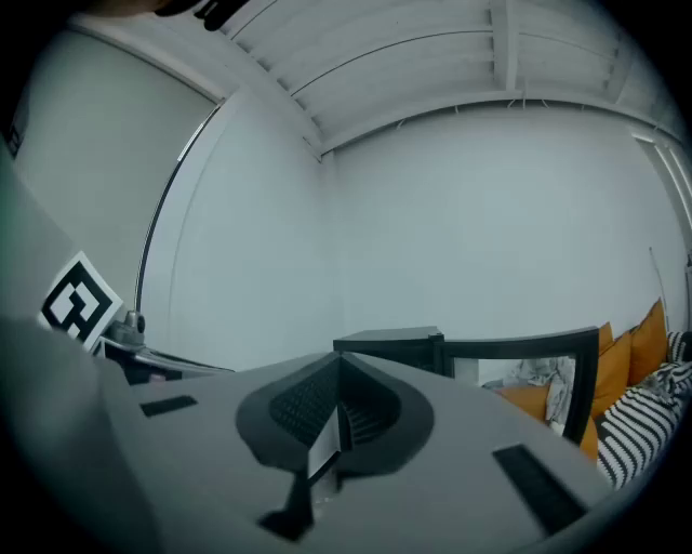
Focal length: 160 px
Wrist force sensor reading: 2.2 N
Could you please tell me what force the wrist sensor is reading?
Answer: The wrist force sensor is reading 2.2 N.
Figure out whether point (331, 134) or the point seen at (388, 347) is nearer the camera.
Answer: the point seen at (388, 347)
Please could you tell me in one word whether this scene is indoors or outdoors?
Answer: Indoors
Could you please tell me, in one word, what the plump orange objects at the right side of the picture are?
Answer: Cushions
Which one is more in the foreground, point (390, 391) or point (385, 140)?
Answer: point (390, 391)
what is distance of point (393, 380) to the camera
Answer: about 2.8 in
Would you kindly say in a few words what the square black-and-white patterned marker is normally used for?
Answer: Helping cameras track position
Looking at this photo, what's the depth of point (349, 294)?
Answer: about 43.0 in
